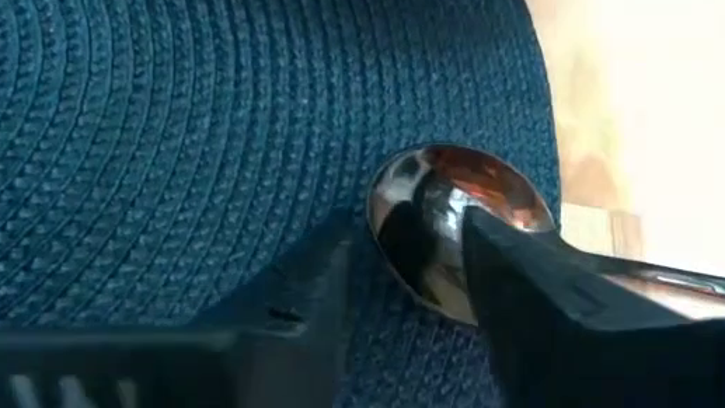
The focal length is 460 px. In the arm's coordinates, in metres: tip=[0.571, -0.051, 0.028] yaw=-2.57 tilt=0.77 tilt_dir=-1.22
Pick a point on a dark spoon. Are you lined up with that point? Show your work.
Dark spoon: pixel (450, 223)
Spot straight below the gripper: (413, 233)
Error right in the picture: about 0.010 m
Error up in the picture: about 0.002 m
Picture right, in the arm's axes = (cos(yaw), sin(yaw)) = (cos(-2.57), sin(-2.57)) = (-0.841, -0.541)
Picture up, in the arm's axes = (-sin(yaw), cos(yaw)) = (0.541, -0.841)
Move = error right * picture right + error up * picture up = 0.010 * (-0.841, -0.541) + 0.002 * (0.541, -0.841) = (-0.007, -0.007) m
New position = tip + move = (0.571, -0.051) + (-0.007, -0.007) = (0.564, -0.058) m
Length of the move = sqrt((-0.007)^2 + (-0.007)^2) = 0.010 m
Lined up (within 0.02 m)? 0.010 < 0.02, so yes
